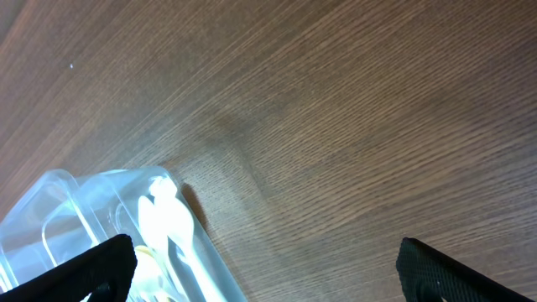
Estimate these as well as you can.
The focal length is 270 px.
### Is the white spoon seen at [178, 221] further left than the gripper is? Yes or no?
yes

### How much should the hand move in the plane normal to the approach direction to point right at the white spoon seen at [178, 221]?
Move the gripper 8.5 cm to the left and 10.1 cm down.

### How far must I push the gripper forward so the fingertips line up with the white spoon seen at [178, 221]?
Estimated 13.7 cm.

